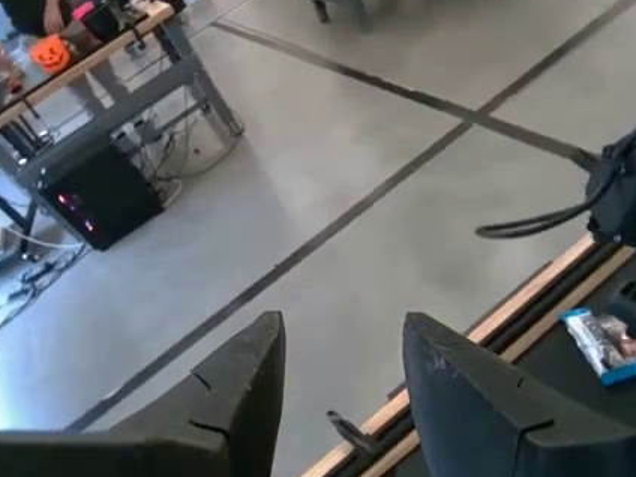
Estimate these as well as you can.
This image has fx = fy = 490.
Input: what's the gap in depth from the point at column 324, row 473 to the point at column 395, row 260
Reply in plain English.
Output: I'd say 4.5ft.
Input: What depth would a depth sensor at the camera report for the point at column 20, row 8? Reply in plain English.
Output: Maybe 9.1ft.
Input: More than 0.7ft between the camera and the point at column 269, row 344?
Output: no
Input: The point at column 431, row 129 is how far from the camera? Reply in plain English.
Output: The point at column 431, row 129 sits about 7.9ft away.
